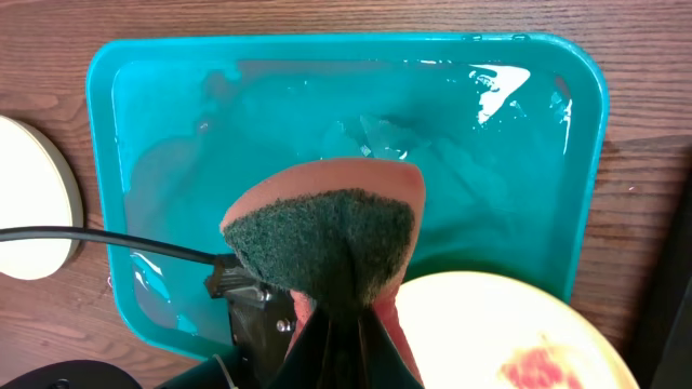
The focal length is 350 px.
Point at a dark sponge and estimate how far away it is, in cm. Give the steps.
Position in the image: (320, 243)
Edges: (291, 289), (344, 189)
Span in pixels = √((344 − 291)² + (289 − 189)²) = 113 px
True span ≈ 2.9 cm
Distance = focal length × true span / span in pixels = 350 × 2.9 / 113 = 9.0 cm
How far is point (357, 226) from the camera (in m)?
0.087
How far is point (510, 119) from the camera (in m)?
0.231
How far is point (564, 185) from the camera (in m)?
0.227
